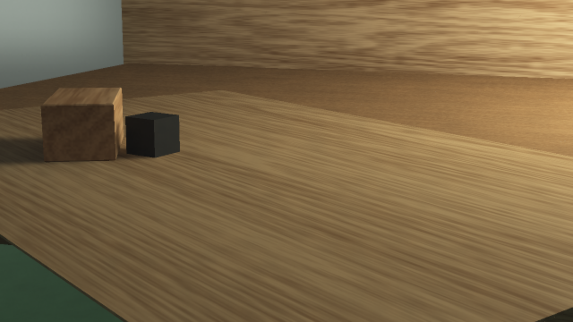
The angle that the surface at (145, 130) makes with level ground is 90°.
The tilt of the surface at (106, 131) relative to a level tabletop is 90°.
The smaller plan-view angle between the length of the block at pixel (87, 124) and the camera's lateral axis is 83°.
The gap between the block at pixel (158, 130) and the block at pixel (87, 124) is 0.007 metres.
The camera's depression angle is 12°.
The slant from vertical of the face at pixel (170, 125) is 0°.
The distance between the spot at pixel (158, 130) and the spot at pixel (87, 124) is 0.055 metres.
